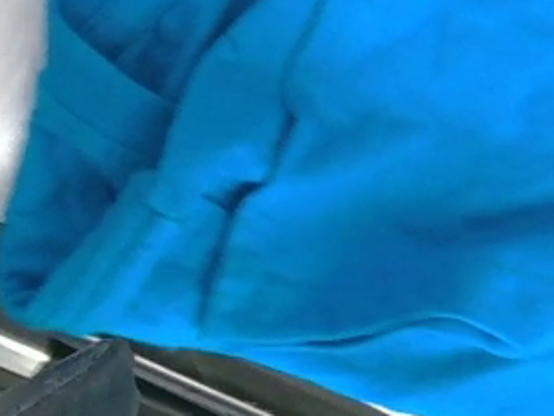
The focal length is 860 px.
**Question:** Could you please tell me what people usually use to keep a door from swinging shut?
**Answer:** A doorstop

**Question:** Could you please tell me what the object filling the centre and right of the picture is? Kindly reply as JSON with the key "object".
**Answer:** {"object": "piece of fabric"}

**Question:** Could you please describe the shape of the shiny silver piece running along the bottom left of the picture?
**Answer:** It is a long, narrow, straight strip.

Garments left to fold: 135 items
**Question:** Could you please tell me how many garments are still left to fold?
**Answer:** 135 items

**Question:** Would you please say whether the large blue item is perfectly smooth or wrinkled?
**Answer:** Wrinkled, with creases

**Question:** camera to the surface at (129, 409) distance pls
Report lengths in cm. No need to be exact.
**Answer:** 15

